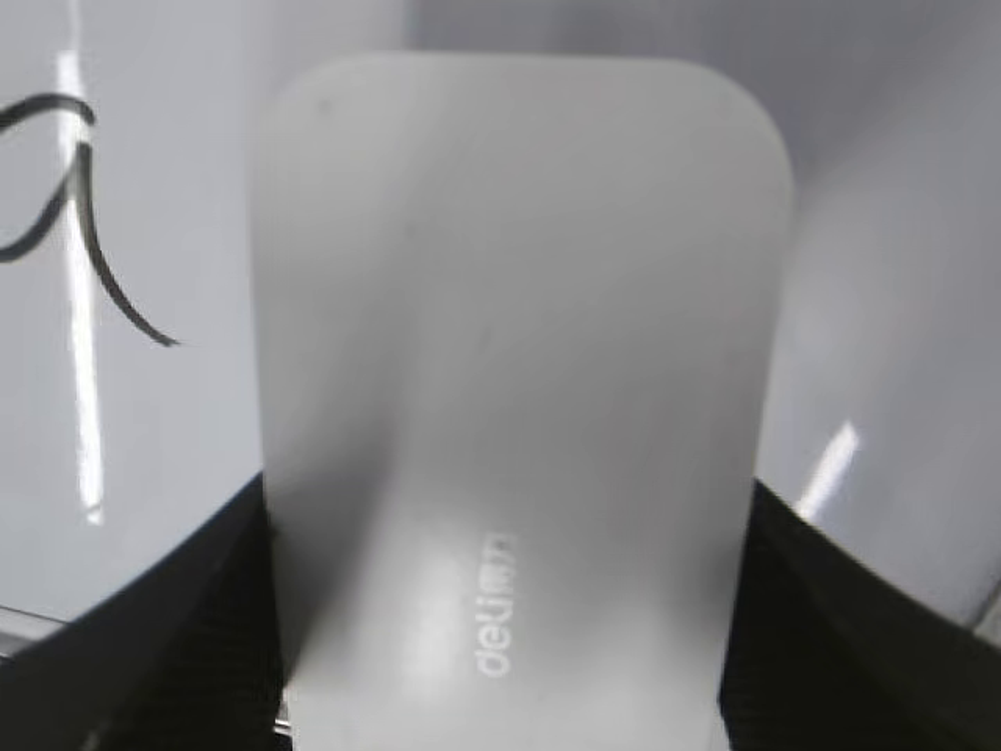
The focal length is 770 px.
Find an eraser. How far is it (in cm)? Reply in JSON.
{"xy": [516, 393], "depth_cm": 9.5}
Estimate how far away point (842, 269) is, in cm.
15.0
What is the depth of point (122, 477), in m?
0.201
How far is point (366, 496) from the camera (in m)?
0.100
